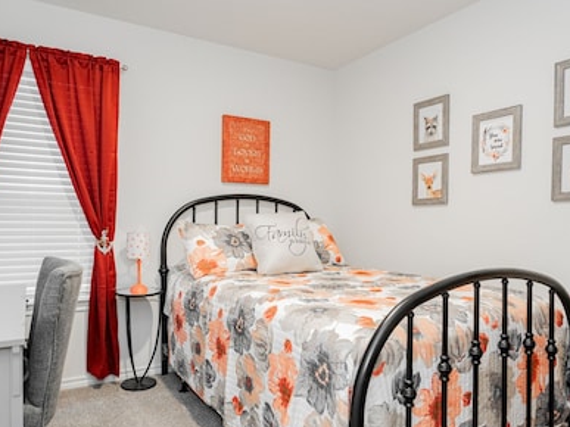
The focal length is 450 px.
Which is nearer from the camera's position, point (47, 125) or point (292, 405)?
point (292, 405)

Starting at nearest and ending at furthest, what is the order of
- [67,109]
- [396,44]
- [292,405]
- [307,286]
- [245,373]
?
[292,405] → [245,373] → [307,286] → [67,109] → [396,44]

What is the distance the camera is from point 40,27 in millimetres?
2805

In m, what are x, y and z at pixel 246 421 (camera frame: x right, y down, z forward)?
(-0.17, 0.91, 1.91)

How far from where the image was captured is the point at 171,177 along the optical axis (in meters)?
3.22

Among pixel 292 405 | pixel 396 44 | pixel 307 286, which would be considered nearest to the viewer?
pixel 292 405

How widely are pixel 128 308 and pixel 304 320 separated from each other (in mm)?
1594

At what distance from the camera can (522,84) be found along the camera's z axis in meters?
2.60

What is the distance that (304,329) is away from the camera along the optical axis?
5.31ft

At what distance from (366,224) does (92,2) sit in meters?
2.49

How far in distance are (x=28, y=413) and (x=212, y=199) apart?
83.1 inches

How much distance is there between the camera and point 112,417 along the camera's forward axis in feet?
7.84

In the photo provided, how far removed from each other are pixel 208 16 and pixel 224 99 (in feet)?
2.03

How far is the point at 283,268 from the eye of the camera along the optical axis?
2.77 m

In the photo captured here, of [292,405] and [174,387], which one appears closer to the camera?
[292,405]

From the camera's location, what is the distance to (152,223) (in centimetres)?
312

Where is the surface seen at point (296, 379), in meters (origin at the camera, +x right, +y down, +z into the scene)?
(0.04, 0.58, 1.54)

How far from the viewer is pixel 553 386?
1861 millimetres

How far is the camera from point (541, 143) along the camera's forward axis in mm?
2497

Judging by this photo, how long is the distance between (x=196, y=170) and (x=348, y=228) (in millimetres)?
1374

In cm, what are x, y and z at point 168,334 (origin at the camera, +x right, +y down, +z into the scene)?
(-81, 84, 301)

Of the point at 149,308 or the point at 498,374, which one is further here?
the point at 149,308

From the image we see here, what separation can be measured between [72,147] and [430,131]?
7.72 ft
